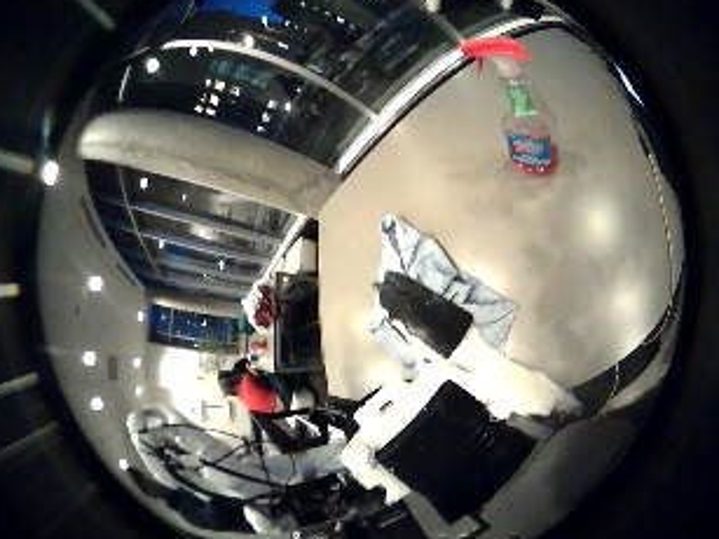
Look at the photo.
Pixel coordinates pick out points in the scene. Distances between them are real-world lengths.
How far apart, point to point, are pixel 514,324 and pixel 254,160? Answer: About 1.820 metres
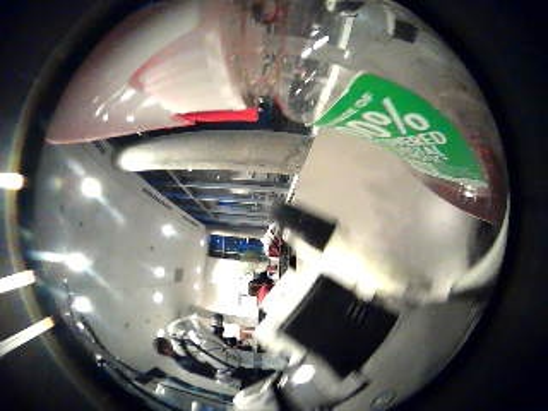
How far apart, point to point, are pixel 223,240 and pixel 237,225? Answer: About 1.455 metres
